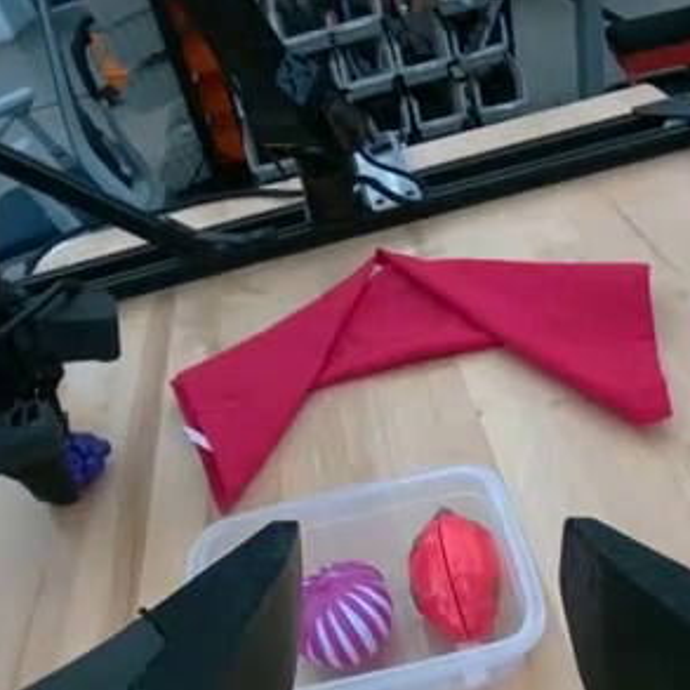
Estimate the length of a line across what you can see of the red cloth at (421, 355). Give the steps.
Real size: about 35.1 cm
Opposite edges: (181, 405), (650, 309)
Apparent size = sqrt((650 - 181)^2 + (405 - 309)^2) = 479 px
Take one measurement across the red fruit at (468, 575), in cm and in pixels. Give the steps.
Real size: about 4.5 cm
Opposite edges: (410, 575), (500, 575)
Apparent size = 500 - 410 = 90 px
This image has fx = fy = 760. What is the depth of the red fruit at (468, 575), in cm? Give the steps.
Depth = focal length * real size / apparent size = 760 * 4.5 / 90 = 38.0 cm
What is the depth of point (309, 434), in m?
0.544
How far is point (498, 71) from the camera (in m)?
2.437
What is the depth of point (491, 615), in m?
0.368
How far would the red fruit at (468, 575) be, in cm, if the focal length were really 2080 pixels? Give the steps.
Depth = focal length * real size / apparent size = 2080 * 4.5 / 90 = 104.0 cm
